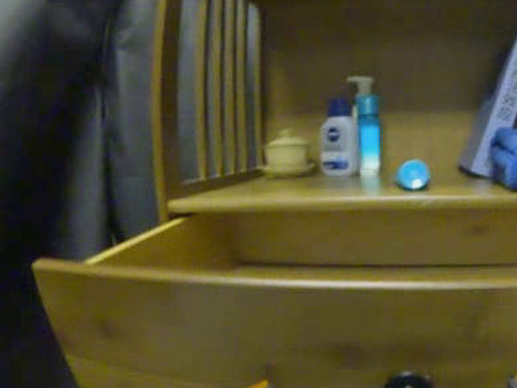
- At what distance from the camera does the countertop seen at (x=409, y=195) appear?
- 39 cm
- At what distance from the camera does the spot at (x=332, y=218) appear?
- 47 cm
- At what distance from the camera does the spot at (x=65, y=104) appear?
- 76 cm
